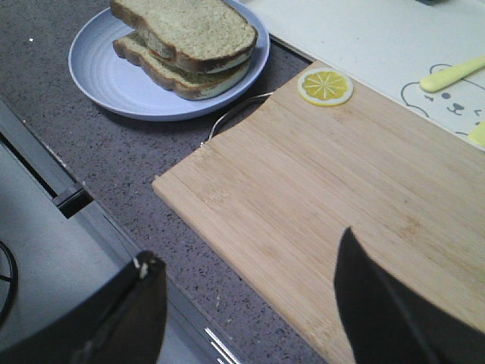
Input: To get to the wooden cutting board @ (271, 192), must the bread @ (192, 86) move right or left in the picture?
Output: right
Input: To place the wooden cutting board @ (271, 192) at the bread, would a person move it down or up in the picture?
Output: up
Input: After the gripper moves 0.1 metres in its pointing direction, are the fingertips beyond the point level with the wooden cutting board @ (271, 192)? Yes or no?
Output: No.
